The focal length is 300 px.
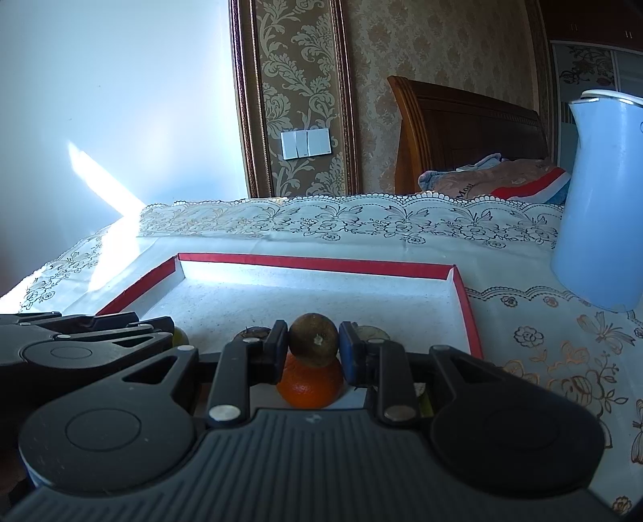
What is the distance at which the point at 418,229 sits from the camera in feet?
1.443

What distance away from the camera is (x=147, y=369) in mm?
71

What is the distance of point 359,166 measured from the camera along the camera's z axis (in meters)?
1.111

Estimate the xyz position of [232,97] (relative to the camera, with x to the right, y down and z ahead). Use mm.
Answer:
(-248, -485, 815)

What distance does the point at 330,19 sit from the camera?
81.3cm

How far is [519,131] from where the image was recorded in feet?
5.027

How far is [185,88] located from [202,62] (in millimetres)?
97

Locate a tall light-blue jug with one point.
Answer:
[599,200]

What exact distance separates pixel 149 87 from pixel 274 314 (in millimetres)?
836

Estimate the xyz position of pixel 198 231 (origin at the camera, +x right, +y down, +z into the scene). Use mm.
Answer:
(-209, -42, 522)

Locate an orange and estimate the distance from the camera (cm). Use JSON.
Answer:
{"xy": [310, 388], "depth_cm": 16.4}

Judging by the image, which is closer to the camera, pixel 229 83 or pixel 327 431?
pixel 327 431

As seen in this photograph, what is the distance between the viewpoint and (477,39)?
1247mm

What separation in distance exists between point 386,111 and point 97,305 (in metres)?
1.182

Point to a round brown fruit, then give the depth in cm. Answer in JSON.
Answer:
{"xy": [314, 340], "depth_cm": 13.2}

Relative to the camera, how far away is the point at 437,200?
53.0 cm

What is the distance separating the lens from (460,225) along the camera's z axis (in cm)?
44.3

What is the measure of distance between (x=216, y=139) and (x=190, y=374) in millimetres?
907

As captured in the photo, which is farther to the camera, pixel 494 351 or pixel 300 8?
pixel 300 8

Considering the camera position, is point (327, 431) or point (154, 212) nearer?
point (327, 431)

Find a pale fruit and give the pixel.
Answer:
(374,333)
